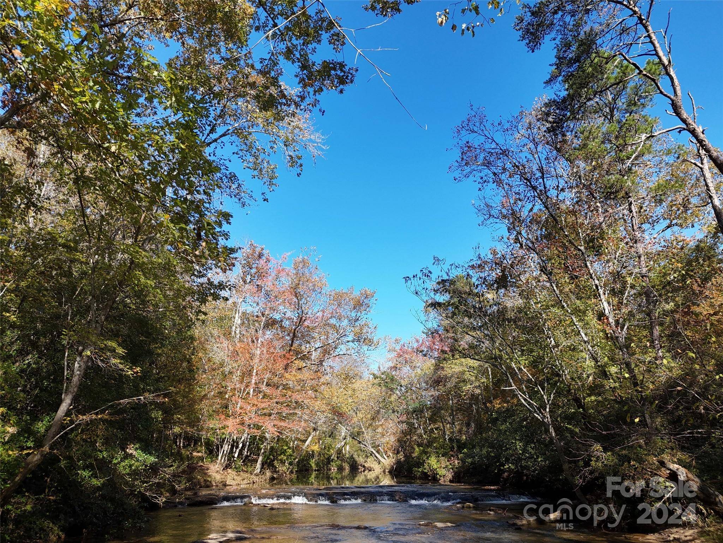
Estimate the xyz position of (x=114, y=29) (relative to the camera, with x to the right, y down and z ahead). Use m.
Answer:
(-4.77, -4.67, 6.91)

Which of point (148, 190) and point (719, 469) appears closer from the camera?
point (148, 190)

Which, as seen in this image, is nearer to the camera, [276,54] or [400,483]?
[276,54]

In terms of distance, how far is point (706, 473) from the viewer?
777cm

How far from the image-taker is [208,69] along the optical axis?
6816mm

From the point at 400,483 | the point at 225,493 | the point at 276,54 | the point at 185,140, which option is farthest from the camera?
the point at 400,483

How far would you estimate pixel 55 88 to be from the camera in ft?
11.4

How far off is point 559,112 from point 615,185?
215 centimetres

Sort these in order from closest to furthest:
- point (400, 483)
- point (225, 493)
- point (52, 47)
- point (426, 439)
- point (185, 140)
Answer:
point (52, 47), point (185, 140), point (225, 493), point (400, 483), point (426, 439)

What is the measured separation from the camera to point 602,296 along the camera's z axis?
28.8ft

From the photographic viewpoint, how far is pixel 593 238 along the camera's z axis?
10469mm

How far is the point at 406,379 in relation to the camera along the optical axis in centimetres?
2506

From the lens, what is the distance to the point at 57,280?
7.72 m

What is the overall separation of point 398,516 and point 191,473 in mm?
9546

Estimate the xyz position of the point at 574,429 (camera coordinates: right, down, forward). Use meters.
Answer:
(6.03, 4.47, 10.13)

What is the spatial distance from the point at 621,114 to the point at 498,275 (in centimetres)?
634

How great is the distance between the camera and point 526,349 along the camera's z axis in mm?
11633

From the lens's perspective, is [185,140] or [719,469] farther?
[719,469]

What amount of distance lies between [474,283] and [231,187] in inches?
301

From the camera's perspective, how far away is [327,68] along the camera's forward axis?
5805mm

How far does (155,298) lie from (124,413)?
10.5 feet

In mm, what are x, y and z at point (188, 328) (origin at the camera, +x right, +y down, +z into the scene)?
(-5459, 1797, 11266)

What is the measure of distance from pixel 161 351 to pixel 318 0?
11.4 metres
